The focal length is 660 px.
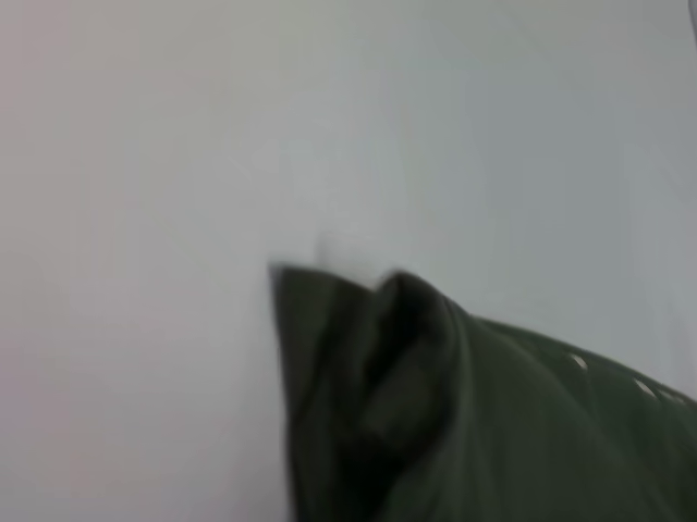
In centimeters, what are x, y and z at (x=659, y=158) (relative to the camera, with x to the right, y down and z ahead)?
(29.7, -10.0, 62.5)

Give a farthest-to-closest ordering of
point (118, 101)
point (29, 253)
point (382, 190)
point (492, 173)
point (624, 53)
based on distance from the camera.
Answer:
point (624, 53)
point (492, 173)
point (382, 190)
point (118, 101)
point (29, 253)

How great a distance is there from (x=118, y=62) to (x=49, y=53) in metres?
0.02

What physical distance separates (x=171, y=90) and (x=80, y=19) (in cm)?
3.0

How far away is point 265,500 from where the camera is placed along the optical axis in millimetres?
184

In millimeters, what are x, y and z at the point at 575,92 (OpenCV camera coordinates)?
(171, -126, 489)

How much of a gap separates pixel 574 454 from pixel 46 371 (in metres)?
0.24

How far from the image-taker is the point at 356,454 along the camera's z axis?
19.9cm

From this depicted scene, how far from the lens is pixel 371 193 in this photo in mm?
261

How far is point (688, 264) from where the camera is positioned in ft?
1.99

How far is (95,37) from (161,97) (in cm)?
2.3

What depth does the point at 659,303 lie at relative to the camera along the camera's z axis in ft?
1.66

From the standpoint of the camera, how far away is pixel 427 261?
27.8 centimetres

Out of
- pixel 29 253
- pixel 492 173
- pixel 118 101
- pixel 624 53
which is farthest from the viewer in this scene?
pixel 624 53

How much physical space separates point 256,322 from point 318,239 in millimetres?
44

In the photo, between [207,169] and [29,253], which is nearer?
[29,253]

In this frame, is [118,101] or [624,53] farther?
[624,53]

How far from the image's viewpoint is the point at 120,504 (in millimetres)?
154

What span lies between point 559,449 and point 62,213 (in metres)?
0.23

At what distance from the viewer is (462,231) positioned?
12.10 inches

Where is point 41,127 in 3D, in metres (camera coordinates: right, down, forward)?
(-0.073, -0.034, 0.164)

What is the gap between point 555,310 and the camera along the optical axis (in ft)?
1.19

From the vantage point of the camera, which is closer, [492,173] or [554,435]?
[554,435]
